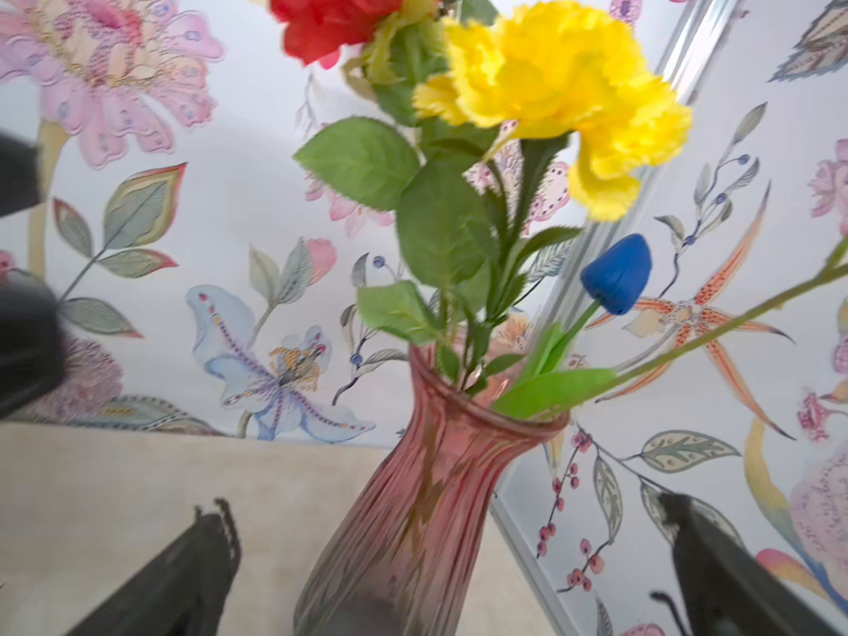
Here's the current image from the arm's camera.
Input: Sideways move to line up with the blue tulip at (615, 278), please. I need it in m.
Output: 0.091 metres right.
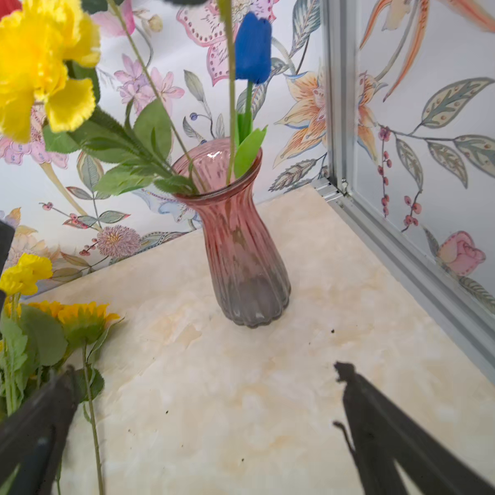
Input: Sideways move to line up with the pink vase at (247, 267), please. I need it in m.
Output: 0.044 metres right.
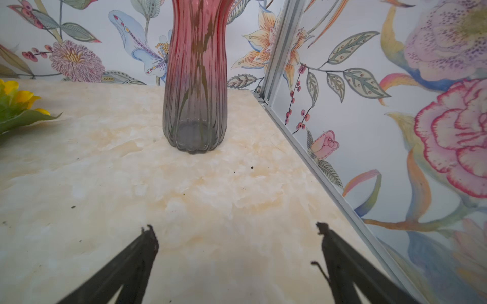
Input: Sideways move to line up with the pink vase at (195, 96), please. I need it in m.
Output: 0.058 metres left.
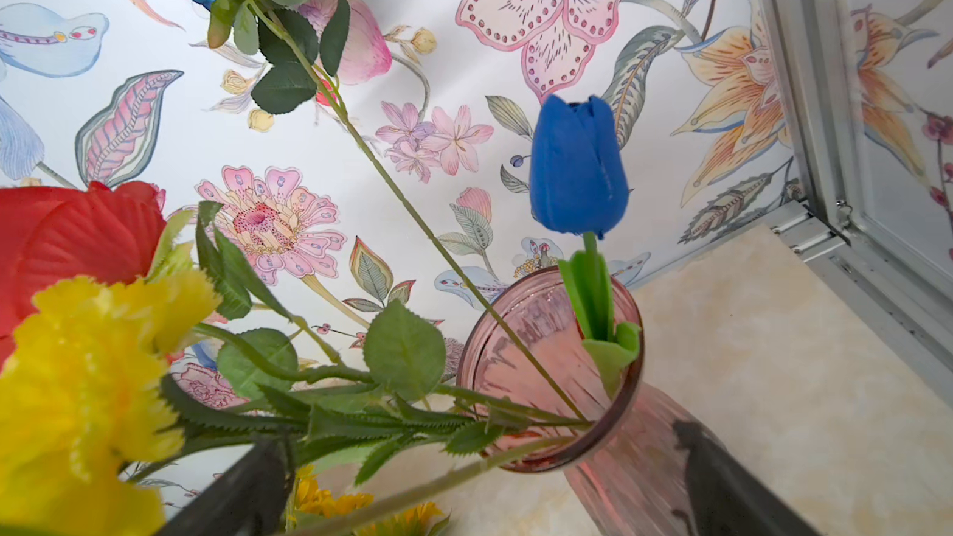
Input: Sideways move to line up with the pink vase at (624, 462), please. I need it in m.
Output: 0.069 metres right.
